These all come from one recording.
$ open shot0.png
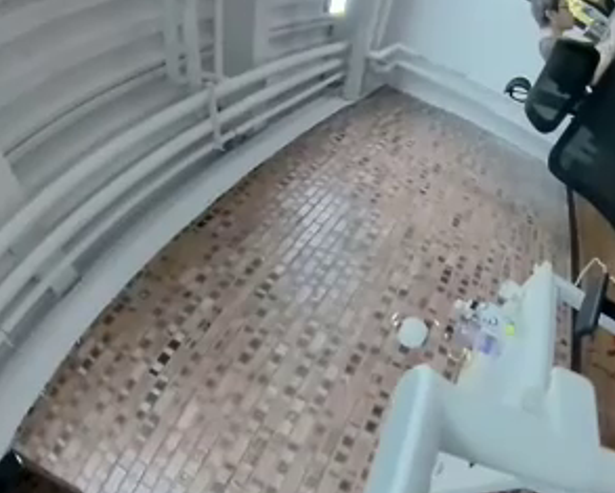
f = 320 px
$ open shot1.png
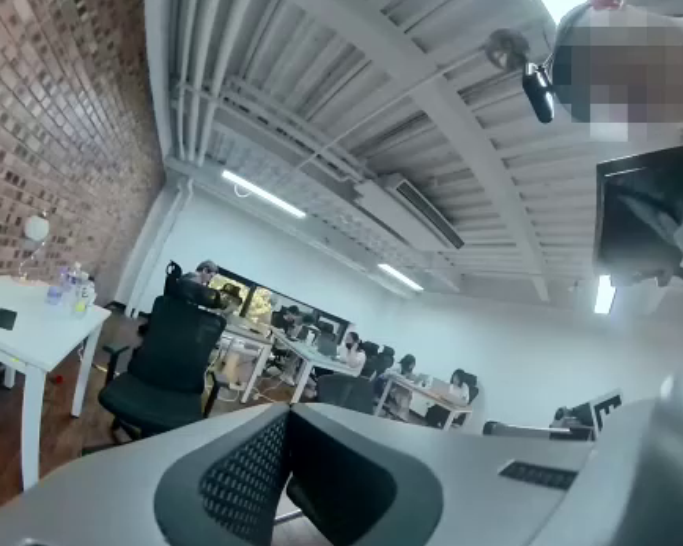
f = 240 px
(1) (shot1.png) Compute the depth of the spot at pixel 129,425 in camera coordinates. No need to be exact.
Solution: I'd estimate 3 feet.
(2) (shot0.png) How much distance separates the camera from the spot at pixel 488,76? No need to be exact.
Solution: Maybe 9 feet.
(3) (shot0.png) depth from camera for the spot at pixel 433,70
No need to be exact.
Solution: The camera is 10 feet from the spot at pixel 433,70.
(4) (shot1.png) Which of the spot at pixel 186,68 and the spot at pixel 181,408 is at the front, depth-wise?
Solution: That would be the spot at pixel 181,408.
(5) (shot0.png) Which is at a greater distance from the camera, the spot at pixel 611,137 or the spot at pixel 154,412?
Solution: That's the spot at pixel 154,412.
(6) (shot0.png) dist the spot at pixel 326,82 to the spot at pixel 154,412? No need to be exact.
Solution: It comes to 9 feet.
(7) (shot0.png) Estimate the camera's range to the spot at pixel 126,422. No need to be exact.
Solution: 4 feet, roughly.
